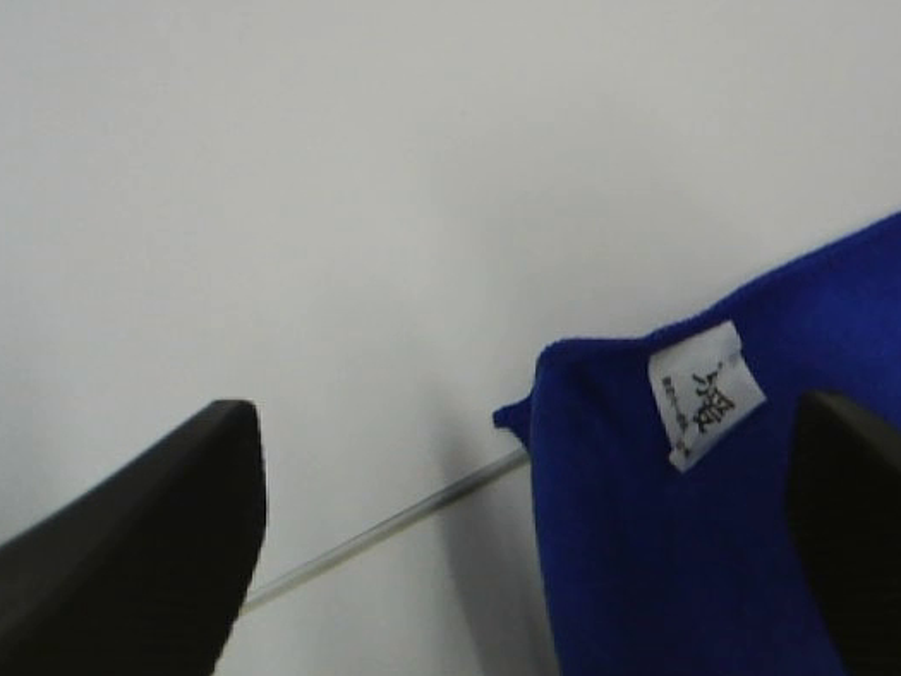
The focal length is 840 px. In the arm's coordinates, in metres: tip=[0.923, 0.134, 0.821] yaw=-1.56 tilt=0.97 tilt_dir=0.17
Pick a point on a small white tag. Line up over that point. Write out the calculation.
Small white tag: pixel (704, 385)
Going straight down, the gripper lands at: (599, 579)
Gap right in the image ≈ 0.027 m
Gap up in the image ≈ 0.045 m
Image right, in the arm's axes = (cos(yaw), sin(yaw)) = (cos(-1.56), sin(-1.56)) = (0.011, -1.000)
Image up, in the arm's axes = (-sin(yaw), cos(yaw)) = (1.000, 0.011)
Move = gap right × image right + gap up × image up = 0.027 × (0.011, -1.000) + 0.045 × (1.000, 0.011) = (0.045, -0.027) m
New position = tip + move = (0.923, 0.134) + (0.045, -0.027) = (0.968, 0.107) m
Length of the move = √(0.045² + (-0.027)²) = 0.052 m
Lined up to begin with (within 0.02 m)? 0.052 ≥ 0.02, so no
